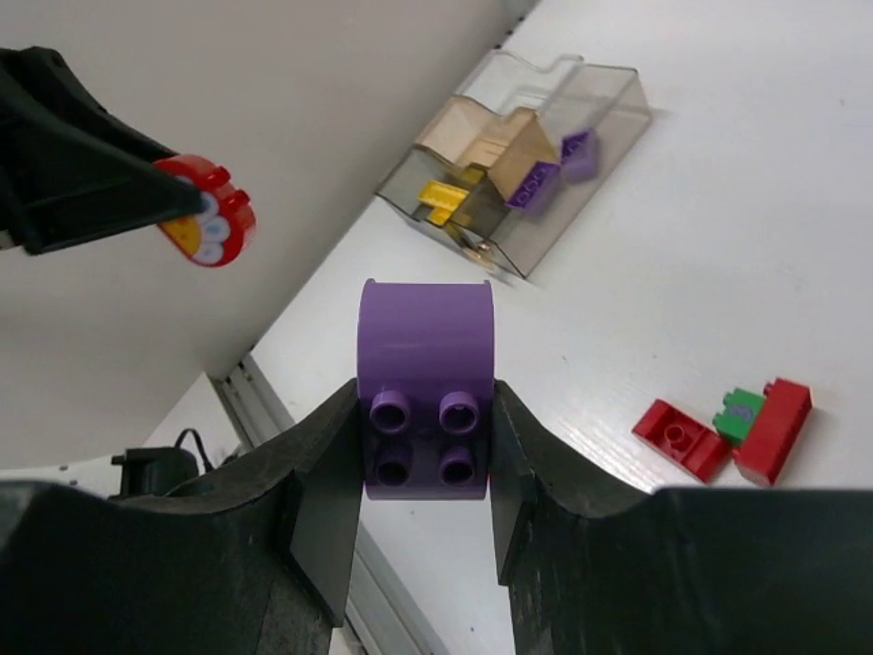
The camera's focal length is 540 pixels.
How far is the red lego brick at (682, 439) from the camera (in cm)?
37.7
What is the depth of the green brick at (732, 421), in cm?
36.0
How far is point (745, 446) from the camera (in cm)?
33.1
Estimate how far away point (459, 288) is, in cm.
13.5
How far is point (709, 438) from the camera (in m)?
0.356
